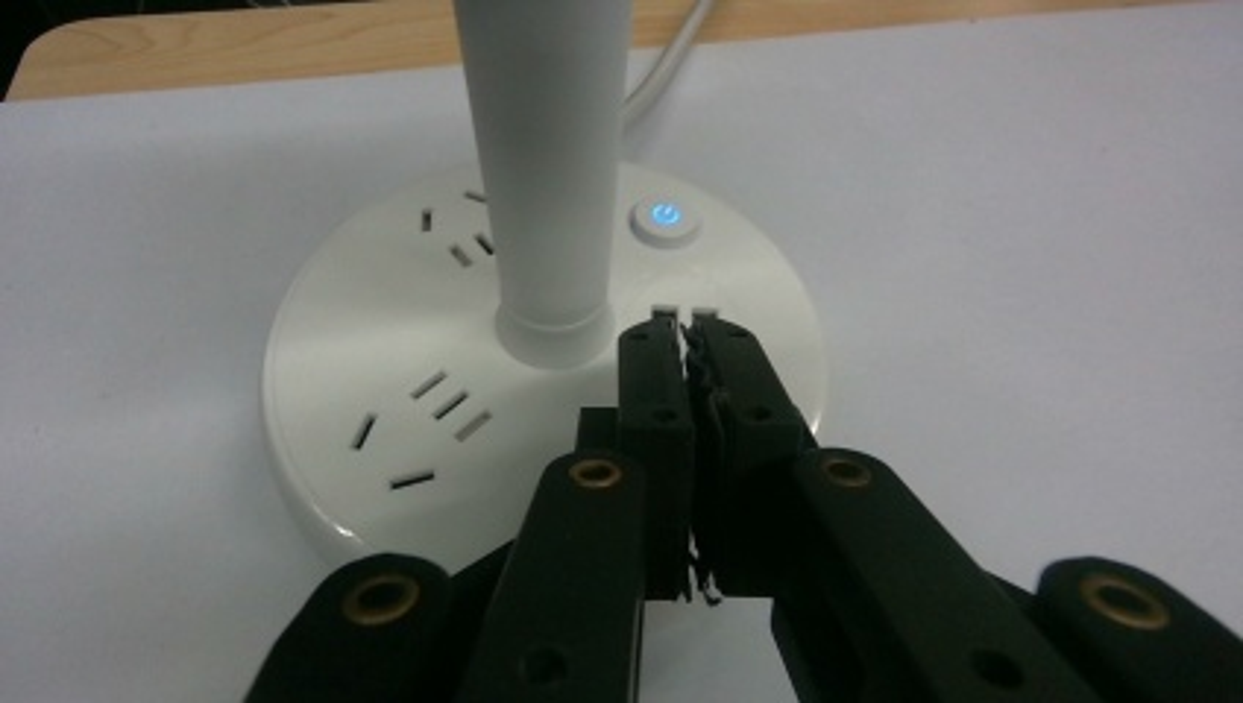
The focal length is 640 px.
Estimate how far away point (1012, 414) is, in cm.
16.0
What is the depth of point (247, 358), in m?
0.156
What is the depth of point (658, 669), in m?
0.118
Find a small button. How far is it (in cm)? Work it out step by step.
Location: (661, 218)
Edges: (631, 222), (699, 222)
Size in pixels = 699 − 631 = 68 px
True size ≈ 1.6 cm
Distance = focal length × true size ÷ size in pixels = 640 × 1.6 ÷ 68 = 15.1 cm
